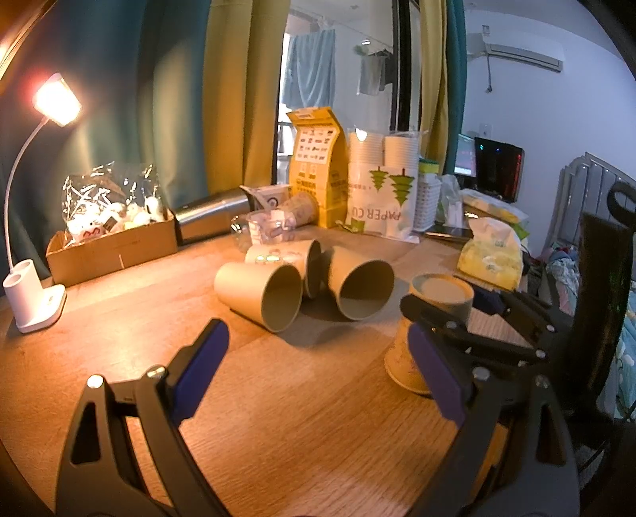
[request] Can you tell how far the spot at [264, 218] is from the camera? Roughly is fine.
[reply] Approx. 37 cm
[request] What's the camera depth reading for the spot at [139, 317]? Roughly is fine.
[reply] Approx. 23 cm
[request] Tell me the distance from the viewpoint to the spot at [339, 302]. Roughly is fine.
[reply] Approx. 24 cm
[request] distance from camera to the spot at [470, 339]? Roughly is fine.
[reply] Approx. 10 cm
